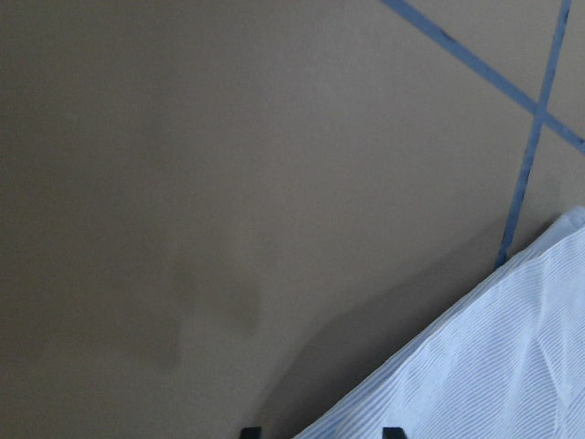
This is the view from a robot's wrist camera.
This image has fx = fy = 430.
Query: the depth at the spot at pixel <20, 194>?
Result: 5.9 in
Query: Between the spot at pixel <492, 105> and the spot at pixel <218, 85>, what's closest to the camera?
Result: the spot at pixel <218, 85>
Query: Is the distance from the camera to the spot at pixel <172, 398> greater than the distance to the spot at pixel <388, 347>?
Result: no
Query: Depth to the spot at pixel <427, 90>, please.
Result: 9.0 in
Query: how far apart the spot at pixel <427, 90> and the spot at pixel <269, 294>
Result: 5.4 in
